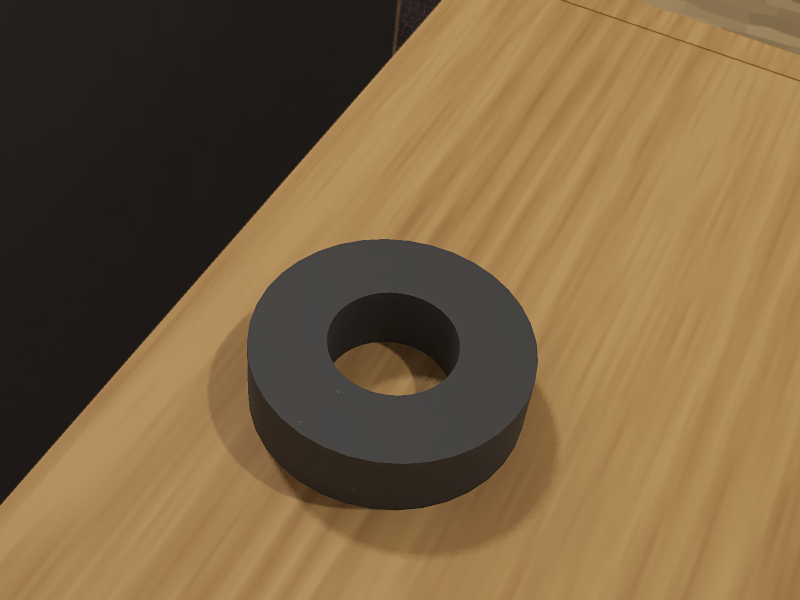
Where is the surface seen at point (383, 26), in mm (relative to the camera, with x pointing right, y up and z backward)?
(-18, 299, -1267)

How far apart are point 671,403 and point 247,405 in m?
0.107

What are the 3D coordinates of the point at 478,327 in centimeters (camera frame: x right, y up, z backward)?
(1.9, -0.7, -28.2)

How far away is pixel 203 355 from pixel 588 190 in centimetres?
12.9

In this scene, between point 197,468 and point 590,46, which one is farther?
point 590,46

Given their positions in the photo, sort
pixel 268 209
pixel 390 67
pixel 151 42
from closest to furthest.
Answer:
pixel 268 209, pixel 390 67, pixel 151 42

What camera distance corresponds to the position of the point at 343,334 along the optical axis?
0.955ft

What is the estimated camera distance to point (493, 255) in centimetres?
32.6

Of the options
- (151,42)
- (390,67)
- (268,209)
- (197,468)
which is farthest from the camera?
(151,42)

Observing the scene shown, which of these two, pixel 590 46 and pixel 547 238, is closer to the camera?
pixel 547 238

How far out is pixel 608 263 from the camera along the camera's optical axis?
1.075 ft

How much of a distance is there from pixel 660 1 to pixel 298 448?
838 millimetres

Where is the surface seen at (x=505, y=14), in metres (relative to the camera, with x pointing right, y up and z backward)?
(0.037, 0.100, -0.407)

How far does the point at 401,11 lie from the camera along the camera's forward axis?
217.4 cm

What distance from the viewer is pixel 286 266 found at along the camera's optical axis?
31.7 centimetres

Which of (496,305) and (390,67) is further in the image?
(390,67)

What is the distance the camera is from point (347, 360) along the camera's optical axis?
0.296 metres

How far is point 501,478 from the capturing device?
27.6 cm

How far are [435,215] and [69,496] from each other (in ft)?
0.431

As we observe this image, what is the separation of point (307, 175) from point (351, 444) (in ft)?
0.366

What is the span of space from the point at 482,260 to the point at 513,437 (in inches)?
2.63

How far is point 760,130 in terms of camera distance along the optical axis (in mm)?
375

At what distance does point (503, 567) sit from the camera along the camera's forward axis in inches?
10.23
